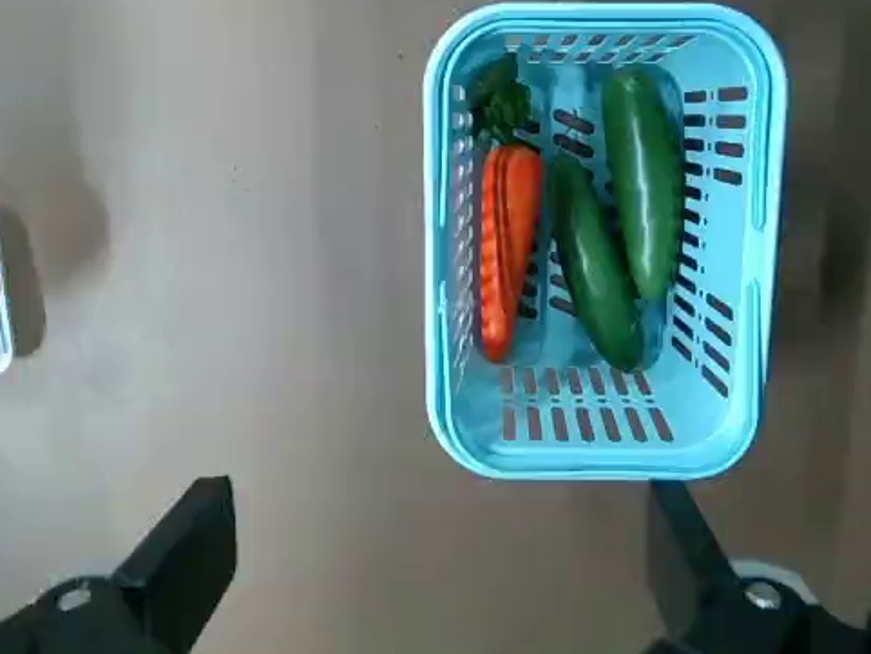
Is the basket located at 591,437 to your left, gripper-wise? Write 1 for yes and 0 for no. 0
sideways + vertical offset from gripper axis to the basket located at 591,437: 76mm to the right and 105mm down
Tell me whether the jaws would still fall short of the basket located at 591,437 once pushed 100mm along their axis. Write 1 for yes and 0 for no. 1
